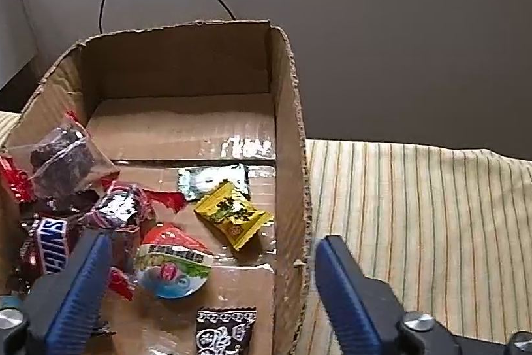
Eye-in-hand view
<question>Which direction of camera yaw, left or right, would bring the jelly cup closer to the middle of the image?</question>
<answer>left</answer>
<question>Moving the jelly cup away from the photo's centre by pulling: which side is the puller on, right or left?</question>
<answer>left</answer>
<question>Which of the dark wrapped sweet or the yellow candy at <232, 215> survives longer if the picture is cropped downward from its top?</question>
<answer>the dark wrapped sweet</answer>
